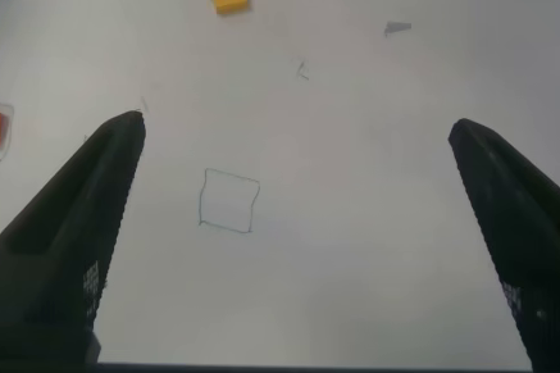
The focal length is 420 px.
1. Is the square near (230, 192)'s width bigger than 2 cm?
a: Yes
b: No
a: Yes
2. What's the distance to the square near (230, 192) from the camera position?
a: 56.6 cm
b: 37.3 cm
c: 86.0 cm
b: 37.3 cm
